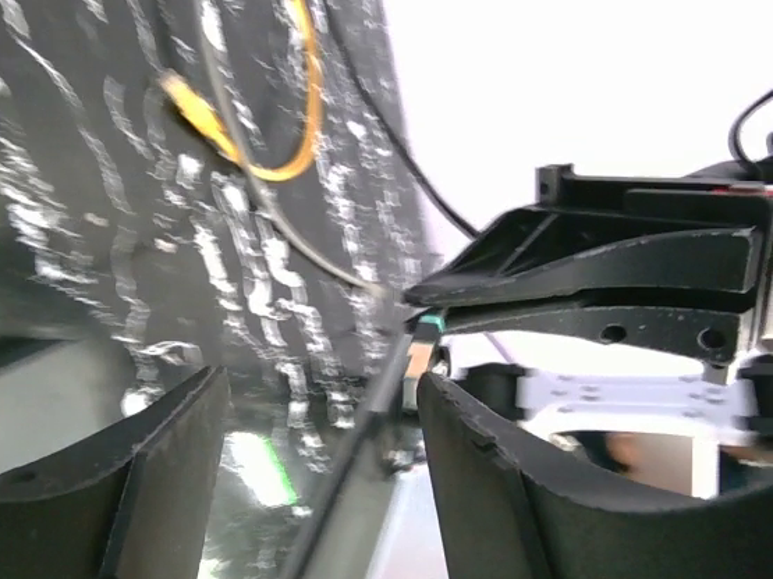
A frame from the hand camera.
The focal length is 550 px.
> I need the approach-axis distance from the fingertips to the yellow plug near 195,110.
That'd be 0.216m.
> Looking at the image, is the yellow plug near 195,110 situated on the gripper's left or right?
For the yellow plug near 195,110, it's left.
